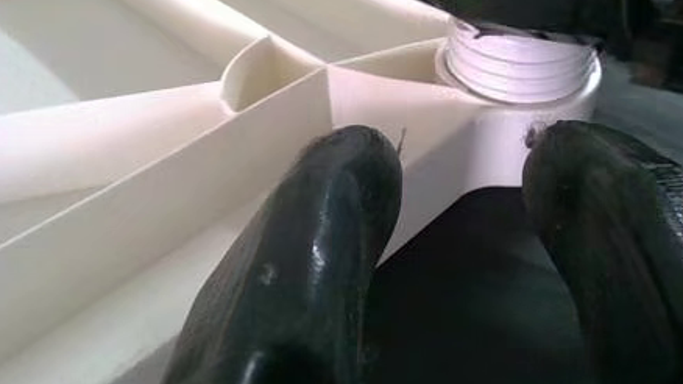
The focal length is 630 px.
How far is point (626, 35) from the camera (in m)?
0.15
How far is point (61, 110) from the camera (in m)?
0.19
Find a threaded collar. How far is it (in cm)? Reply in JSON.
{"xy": [518, 60], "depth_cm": 18.0}
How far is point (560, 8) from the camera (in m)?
0.15
